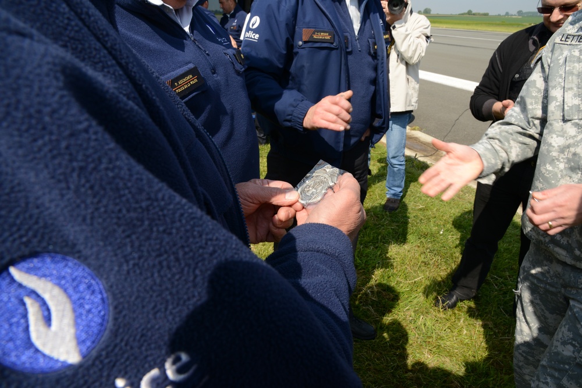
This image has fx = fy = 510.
Checking: how far is the camouflage sleeve at pixel column 517, row 125 from my camera right now? Answer in feet. Roughly is fine. Answer in JSON. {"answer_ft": 5}
Depth estimate for the spot at column 552, row 130, please. Answer in feet. Roughly is fine. Answer in JSON. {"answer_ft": 5}
camera-to-dark trousers at pixel column 493, row 225 minus camera-to-blue fleece sleeve at pixel column 321, row 276? Answer in feet. Roughly is fine. Answer in JSON. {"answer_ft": 4}
What is the distance between the camera and the black name tag on chest at pixel column 186, row 82? Answer in feet. Roughly is fine. Answer in JSON. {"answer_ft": 5}
